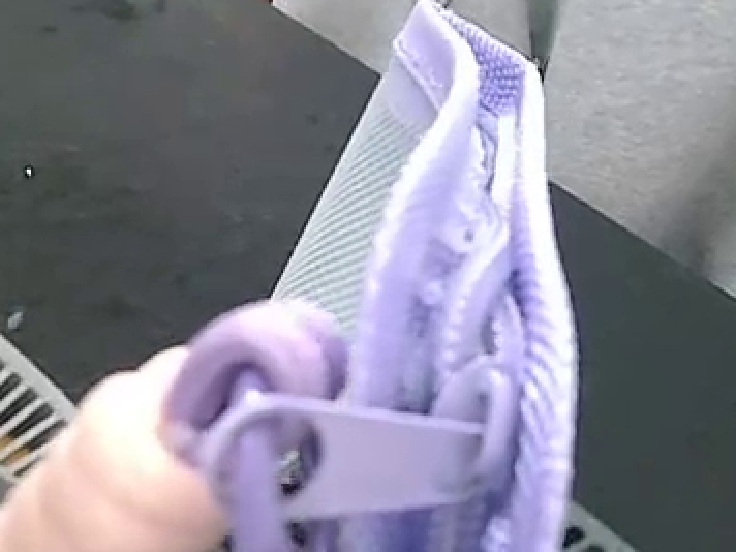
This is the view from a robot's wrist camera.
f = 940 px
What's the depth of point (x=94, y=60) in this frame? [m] Approx. 0.556 metres
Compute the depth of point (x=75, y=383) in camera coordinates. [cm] Approx. 36.1 centimetres
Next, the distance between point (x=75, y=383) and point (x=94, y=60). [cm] Approx. 25.8 centimetres
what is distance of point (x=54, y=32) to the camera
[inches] Approx. 22.6 inches
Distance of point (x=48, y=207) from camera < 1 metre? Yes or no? Yes
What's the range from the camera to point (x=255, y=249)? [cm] Approx. 44.5 centimetres
